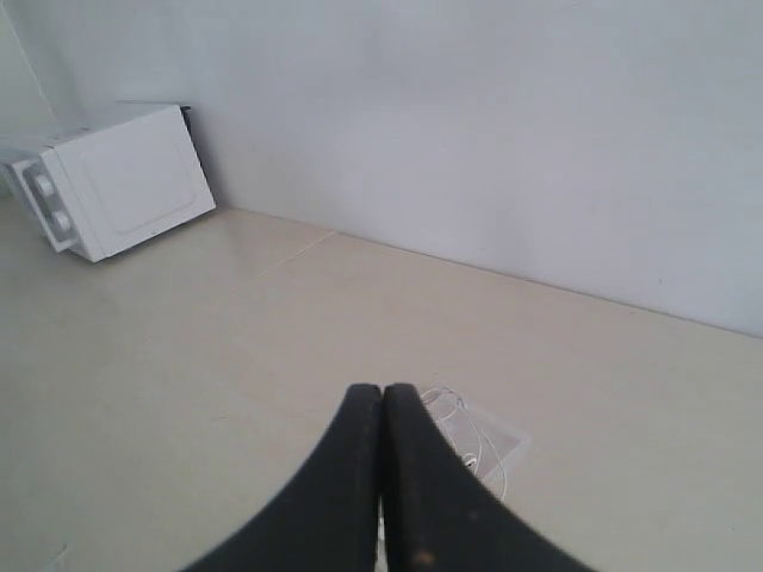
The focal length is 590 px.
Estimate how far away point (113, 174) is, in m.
1.217
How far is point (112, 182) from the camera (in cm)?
121.9
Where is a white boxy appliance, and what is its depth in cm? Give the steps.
Pixel: (113, 179)
Endpoints: (88, 126), (127, 249)
Span in the image = √((127 − 88)² + (249 − 126)²) = 129 px
Physical span ≈ 26.1 cm
Distance = focal length × physical span ÷ span in the image = 590 × 26.1 ÷ 129 = 119.4 cm
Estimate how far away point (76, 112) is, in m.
1.858
